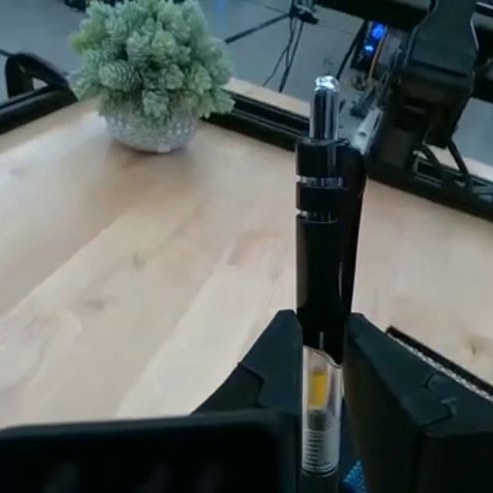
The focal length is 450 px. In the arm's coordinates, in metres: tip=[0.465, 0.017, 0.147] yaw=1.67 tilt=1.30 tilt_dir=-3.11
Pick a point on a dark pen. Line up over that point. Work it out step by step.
Dark pen: at (325, 234)
Going straight down, the gripper lands at: (325, 328)
Error right in the picture ≈ -0.008 m
Error up in the picture ≈ 0.000 m
Picture right, in the arm's axes = (cos(yaw), sin(yaw)) = (cos(1.67), sin(1.67)) = (-0.099, 0.995)
Picture up, in the arm's axes = (-sin(yaw), cos(yaw)) = (-0.995, -0.099)
Move = error right × picture right + error up × picture up = -0.008 × (-0.099, 0.995) + 0.000 × (-0.995, -0.099) = (0.001, -0.008) m
New position = tip + move = (0.465, 0.017) + (0.001, -0.008) = (0.466, 0.009) m
Distance to move = √(0.001² + (-0.008)²) = 0.008 m
Lined up to begin with (within 0.02 m)? 0.008 < 0.02, so yes
